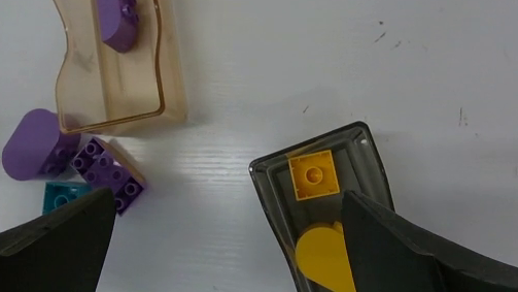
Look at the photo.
The remaining forward travel before the fingers are even with the studded purple brick at 39,150 is 12.4 centimetres.
To reach the dark purple three-stud plastic brick at 114,0, the hand has to go left.
For alignment with the studded purple brick at 39,150, the direction of travel is left.
To be level with the dark purple three-stud plastic brick at 114,0, the gripper must still advance 21.2 centimetres.
